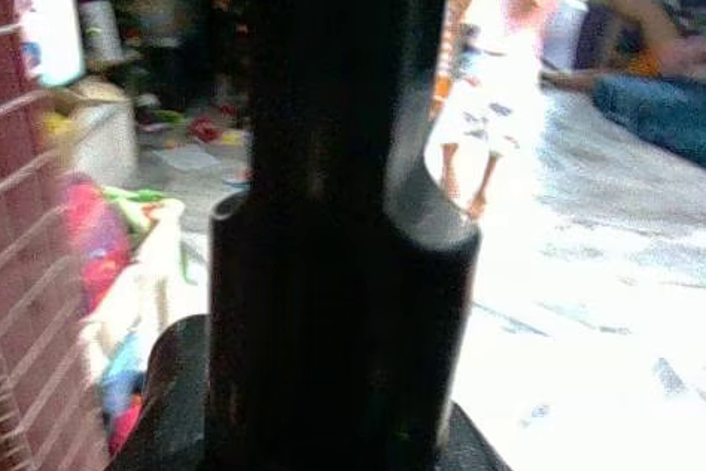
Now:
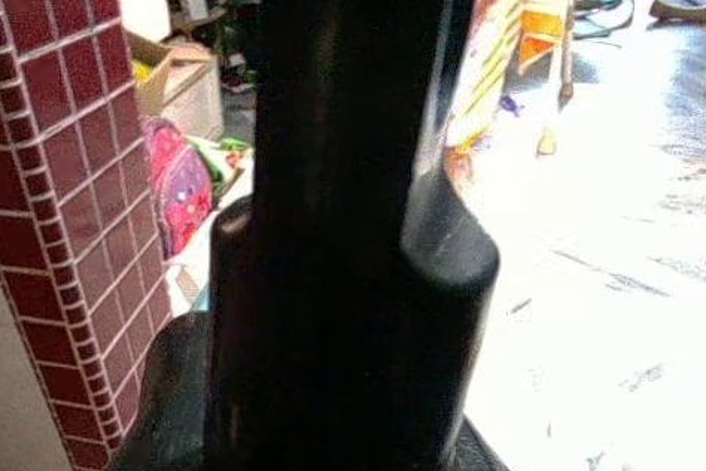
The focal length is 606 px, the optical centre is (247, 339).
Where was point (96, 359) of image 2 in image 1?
[17, 433]
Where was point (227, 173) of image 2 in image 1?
[143, 224]
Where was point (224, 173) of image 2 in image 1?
[140, 224]
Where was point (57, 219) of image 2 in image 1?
out of view
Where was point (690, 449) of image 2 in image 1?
out of view
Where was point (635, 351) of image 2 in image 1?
[526, 389]
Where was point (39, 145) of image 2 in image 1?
out of view
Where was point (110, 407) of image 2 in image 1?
out of view
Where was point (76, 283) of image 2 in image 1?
out of view
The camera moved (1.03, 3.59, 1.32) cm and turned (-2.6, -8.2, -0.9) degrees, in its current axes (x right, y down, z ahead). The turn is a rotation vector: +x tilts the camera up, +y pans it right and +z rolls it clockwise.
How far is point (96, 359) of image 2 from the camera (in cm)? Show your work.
In image 1: (17, 433)
Lens distortion: small
Corrected for the turn = (17, 433) rotated by (2.6, 8.2, 0.9) degrees = (112, 399)
Disparity in y = 399 - 359 = 40 px
Pixels from centre = 399 - 339 = 60 px
Depth = (focal length × move down - pixels from centre × move ahead) / disparity = (606 × 3.59 - 60 × 1.32) / 40 = (2175.54 - 79.2) / 40 = 2096.34 / 40 = 52.4 cm
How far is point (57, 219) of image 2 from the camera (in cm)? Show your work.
In image 1: out of view, so can't triangulate
Estimated depth ≈ 45.0 cm
